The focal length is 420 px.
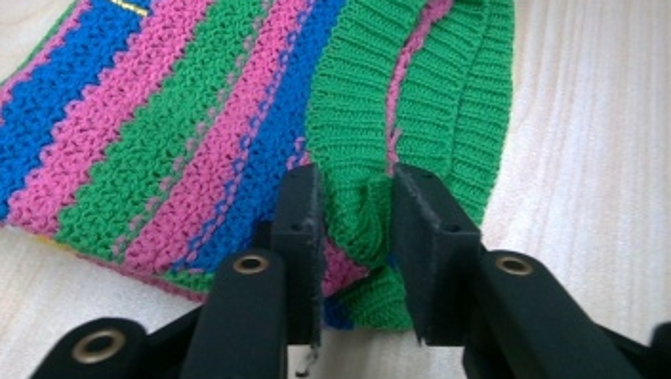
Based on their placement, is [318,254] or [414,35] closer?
[318,254]

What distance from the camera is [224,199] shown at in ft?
0.307

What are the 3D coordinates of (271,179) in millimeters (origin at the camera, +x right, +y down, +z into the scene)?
(-15, -2, 97)

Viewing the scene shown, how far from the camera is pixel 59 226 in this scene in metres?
0.085

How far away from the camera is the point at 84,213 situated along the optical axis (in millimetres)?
86

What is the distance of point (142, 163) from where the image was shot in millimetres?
91

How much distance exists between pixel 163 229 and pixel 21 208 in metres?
0.029

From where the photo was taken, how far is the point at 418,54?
0.125 metres

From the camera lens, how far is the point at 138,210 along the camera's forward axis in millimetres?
89

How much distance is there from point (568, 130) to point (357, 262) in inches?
3.54

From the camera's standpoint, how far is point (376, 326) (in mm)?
100

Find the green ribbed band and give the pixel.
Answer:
(431, 88)

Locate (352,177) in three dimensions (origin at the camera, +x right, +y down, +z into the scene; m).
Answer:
(0.004, -0.003, 0.099)

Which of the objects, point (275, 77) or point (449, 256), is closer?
point (449, 256)

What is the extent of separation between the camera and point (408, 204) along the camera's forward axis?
0.282 ft

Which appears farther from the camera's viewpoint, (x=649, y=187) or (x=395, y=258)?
(x=649, y=187)

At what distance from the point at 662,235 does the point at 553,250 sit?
3.4 cm

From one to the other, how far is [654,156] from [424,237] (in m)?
0.105
